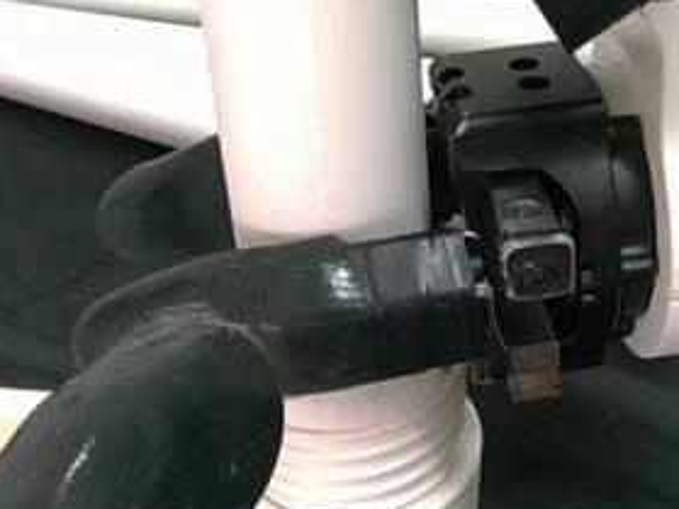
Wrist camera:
point 446,325 vs point 169,232, which is further away
Point 169,232.

For this image, determine the depth of point 587,79.
About 17.8 centimetres.

Point 665,247 nearer to the lens than point 191,157?
Yes.

Estimate the distance from the camera to point 543,291.
About 17.0 centimetres.

